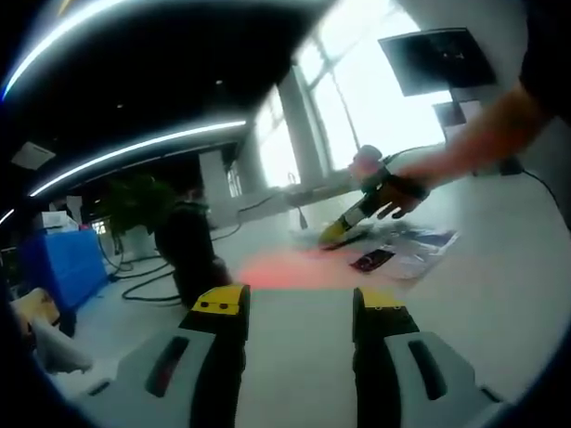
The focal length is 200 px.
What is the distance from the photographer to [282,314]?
21.4cm

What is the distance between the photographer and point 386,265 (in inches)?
9.39

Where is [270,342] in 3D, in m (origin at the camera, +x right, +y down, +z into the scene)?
(-0.016, 0.126, 0.164)

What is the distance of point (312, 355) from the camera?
0.130 m

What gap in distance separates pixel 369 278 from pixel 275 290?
14.2 cm

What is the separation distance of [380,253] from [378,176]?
14.6cm

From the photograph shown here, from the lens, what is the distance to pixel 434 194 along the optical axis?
512mm

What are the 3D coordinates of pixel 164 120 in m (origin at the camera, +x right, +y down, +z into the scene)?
(-1.891, -1.426, 2.377)

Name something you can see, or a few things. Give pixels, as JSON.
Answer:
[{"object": "pink-red wash", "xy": [290, 270]}]

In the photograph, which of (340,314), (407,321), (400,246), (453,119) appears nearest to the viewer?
(407,321)

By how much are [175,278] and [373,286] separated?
26.3 cm

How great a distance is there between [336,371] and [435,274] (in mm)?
150

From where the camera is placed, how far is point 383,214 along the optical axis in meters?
0.364

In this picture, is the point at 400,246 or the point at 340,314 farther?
the point at 400,246

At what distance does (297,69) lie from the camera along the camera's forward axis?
2.287 m

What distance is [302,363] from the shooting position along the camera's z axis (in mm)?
124

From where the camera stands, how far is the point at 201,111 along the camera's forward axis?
2.659m

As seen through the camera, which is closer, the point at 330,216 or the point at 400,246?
the point at 400,246
